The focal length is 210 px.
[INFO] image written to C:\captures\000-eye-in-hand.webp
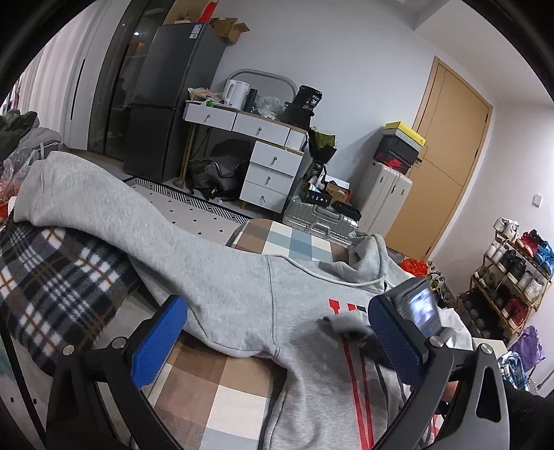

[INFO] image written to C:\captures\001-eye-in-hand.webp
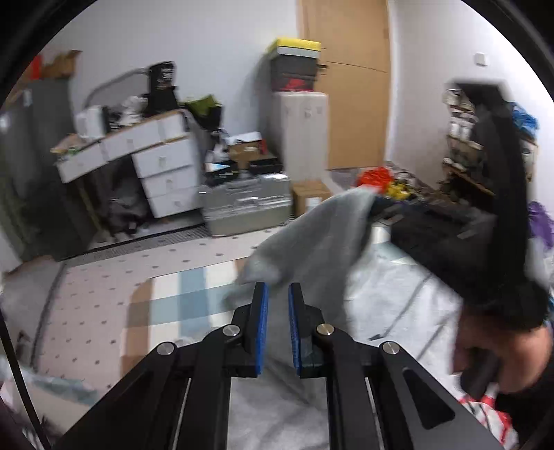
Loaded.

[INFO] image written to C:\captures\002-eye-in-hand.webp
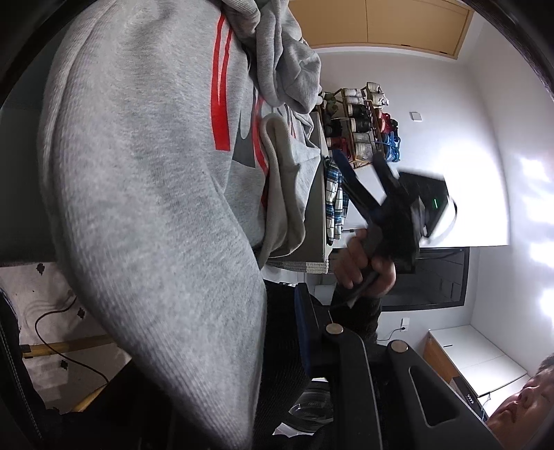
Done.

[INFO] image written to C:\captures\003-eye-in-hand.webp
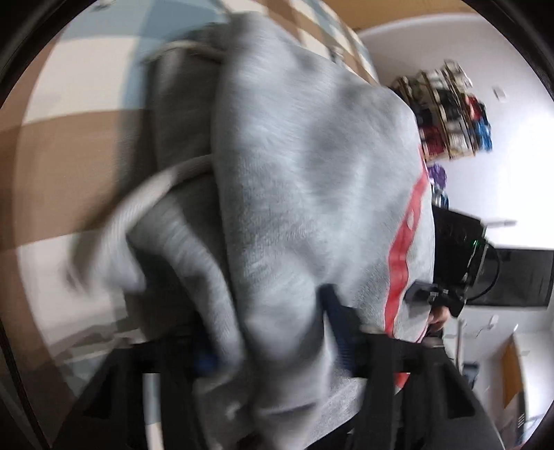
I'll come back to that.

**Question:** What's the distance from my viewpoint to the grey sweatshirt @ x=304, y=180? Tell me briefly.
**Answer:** Approximately 98 millimetres.

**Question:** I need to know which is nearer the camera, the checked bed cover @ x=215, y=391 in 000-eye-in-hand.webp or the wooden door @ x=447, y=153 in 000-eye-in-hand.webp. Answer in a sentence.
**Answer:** The checked bed cover is closer.

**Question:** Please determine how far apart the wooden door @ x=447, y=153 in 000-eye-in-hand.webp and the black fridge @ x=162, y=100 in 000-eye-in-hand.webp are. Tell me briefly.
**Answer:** ~2460 millimetres

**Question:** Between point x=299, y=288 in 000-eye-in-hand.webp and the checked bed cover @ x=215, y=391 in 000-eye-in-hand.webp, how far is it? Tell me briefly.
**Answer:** About 227 millimetres, straight-line.

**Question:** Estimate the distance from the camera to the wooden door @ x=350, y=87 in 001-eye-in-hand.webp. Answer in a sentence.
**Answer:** The camera is 1430 millimetres from the wooden door @ x=350, y=87 in 001-eye-in-hand.webp.

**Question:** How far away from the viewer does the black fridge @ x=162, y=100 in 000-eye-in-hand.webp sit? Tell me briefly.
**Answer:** Maybe 1169 millimetres.

